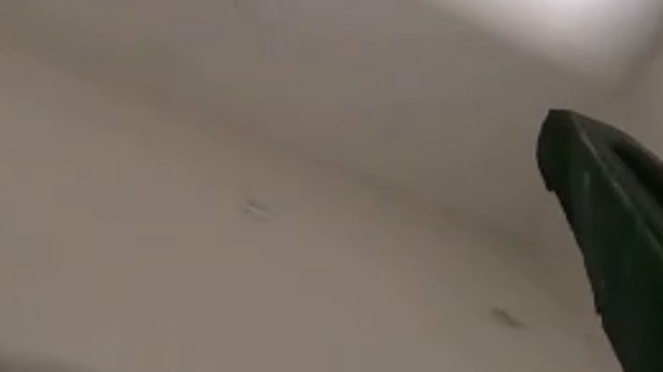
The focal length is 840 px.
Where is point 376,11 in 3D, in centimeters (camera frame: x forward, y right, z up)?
(25.8, 1.3, 5.3)

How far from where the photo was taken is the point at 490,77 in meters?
0.277

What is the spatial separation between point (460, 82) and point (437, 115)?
0.013 m

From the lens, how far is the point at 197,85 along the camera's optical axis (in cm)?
24.9

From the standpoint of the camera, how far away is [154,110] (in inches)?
9.39

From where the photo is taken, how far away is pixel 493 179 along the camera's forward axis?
0.290 meters

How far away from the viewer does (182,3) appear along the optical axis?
0.239 meters

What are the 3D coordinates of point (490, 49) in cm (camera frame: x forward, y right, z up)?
(27.3, 4.8, 4.3)

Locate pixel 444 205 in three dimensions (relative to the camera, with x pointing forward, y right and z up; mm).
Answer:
(289, 36, -6)

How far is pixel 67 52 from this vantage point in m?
0.231

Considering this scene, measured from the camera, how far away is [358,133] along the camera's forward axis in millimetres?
272

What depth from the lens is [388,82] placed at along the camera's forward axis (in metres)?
0.268

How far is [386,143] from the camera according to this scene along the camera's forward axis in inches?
10.88
